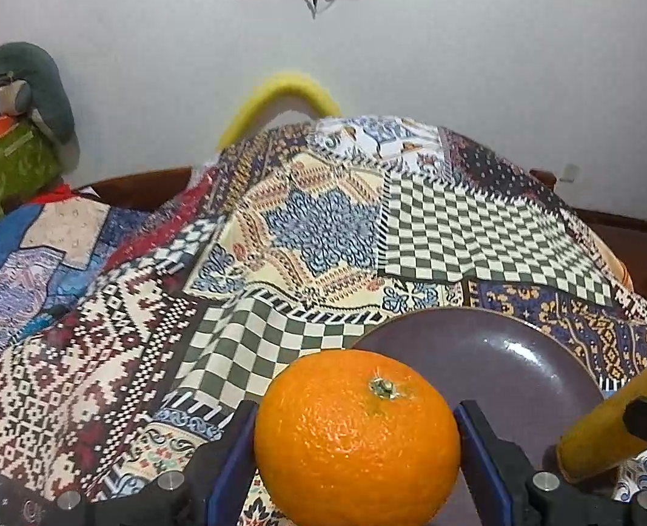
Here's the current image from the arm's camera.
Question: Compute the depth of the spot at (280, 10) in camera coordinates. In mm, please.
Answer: 1047

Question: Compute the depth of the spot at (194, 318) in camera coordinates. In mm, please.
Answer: 272

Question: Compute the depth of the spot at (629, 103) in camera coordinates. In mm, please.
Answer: 1164

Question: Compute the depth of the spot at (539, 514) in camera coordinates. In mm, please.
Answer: 56

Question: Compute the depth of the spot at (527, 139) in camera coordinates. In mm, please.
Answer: 1352

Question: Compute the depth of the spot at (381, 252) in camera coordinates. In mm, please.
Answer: 365

